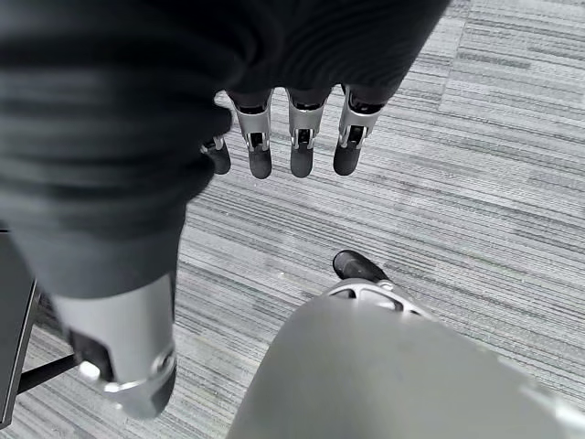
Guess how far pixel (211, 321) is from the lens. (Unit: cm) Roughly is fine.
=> Approximately 66 centimeters.
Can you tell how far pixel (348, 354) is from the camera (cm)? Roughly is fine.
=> The depth is 14 centimeters.
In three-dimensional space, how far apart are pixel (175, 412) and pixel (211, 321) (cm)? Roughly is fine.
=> 24 centimeters
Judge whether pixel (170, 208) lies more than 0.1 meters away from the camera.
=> no
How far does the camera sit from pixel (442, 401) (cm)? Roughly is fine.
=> I'd say 12 centimeters.
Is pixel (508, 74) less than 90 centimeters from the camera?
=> yes
